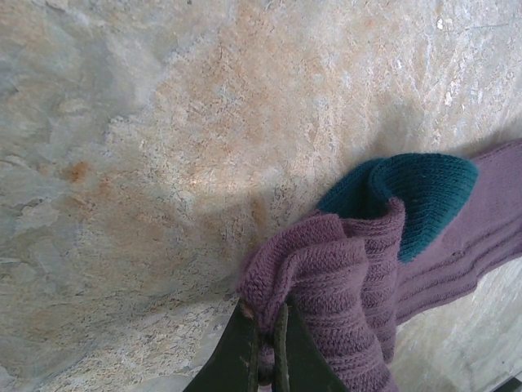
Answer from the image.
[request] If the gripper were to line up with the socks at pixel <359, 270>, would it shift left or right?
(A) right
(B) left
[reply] A
